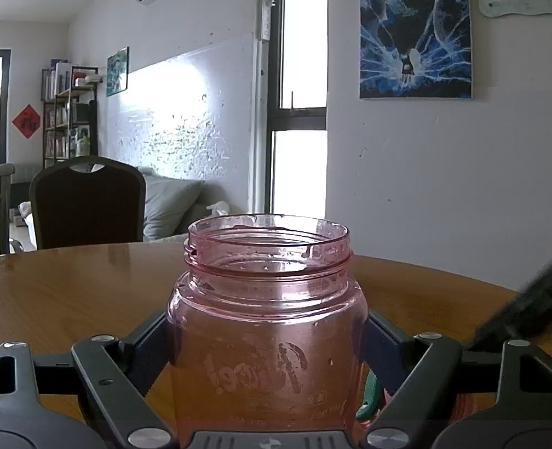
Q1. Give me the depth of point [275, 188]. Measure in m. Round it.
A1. 2.38 metres

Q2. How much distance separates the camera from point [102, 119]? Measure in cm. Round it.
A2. 380 centimetres

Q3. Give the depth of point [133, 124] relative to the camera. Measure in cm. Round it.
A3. 331 centimetres

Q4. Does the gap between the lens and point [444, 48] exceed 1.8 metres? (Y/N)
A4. N

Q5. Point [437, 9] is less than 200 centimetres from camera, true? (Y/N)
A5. Y

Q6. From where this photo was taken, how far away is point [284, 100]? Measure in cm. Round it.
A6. 219 centimetres

